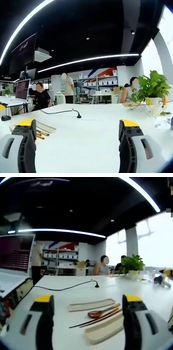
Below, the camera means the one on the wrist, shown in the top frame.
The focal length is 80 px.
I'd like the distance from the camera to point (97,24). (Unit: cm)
172.5 cm
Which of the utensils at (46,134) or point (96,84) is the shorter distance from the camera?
the utensils at (46,134)
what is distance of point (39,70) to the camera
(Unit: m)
4.453 m
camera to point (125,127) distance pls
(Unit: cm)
8.1 cm
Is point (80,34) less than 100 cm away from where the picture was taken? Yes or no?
no
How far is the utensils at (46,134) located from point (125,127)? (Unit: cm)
37.4 cm
